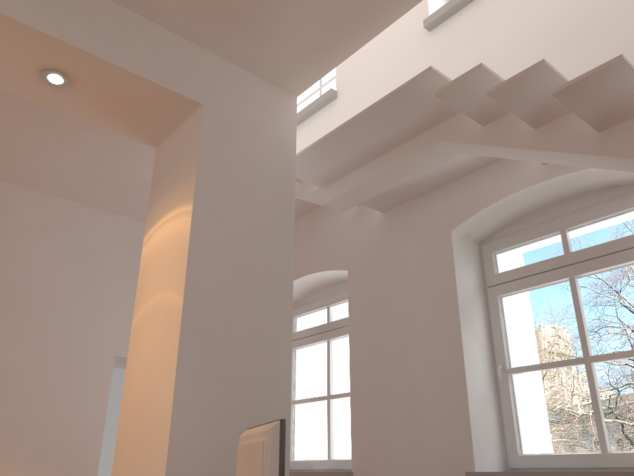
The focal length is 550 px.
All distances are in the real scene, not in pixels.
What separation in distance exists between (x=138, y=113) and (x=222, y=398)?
1.77 m

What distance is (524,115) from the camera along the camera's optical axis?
281cm

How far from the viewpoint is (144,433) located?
273 centimetres

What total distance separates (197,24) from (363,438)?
3111 millimetres

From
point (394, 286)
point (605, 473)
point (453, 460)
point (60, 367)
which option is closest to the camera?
point (605, 473)

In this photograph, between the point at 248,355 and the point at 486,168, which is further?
the point at 486,168

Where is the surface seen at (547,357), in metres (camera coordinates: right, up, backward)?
(2.26, -1.17, -5.43)

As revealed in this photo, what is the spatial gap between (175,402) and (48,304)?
2.85 metres

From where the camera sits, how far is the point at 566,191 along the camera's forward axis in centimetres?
369

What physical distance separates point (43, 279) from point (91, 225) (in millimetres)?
701

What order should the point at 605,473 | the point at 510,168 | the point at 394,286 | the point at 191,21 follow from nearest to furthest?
the point at 605,473
the point at 191,21
the point at 510,168
the point at 394,286

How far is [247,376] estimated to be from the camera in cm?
290

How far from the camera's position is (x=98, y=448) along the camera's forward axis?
480 centimetres

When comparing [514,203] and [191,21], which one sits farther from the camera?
[514,203]

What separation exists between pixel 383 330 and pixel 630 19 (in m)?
2.67

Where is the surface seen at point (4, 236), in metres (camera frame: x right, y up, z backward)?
(-2.73, 0.02, -4.82)

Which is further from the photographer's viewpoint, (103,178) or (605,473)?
(103,178)

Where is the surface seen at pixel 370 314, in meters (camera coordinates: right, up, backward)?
(0.43, -0.62, -4.47)

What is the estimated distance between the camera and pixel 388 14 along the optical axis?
315 cm

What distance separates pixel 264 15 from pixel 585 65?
2.07 meters

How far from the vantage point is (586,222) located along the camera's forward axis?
363 cm

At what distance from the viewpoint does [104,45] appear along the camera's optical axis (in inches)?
116

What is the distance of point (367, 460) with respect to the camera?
4.10 m
